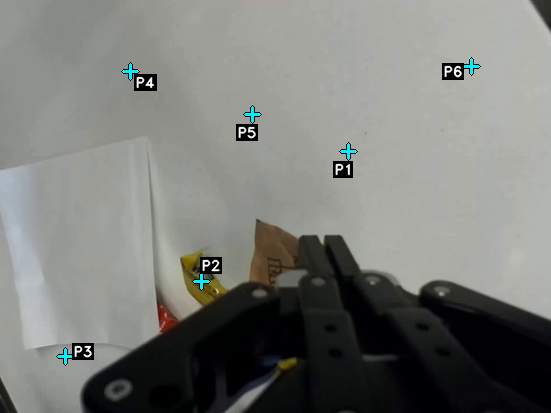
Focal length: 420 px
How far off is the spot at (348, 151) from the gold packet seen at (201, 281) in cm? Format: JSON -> {"estimate_cm": 10.7}
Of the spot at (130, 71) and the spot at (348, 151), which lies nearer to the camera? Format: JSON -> {"estimate": "spot at (348, 151)"}
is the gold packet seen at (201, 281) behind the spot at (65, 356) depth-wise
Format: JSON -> {"estimate": false}
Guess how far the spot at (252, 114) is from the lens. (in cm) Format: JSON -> {"estimate_cm": 21.6}
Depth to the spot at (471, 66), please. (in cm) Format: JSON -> {"estimate_cm": 18.3}
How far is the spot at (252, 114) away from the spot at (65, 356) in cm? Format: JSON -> {"estimate_cm": 20.6}
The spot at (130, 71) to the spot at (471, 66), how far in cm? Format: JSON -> {"estimate_cm": 17.4}
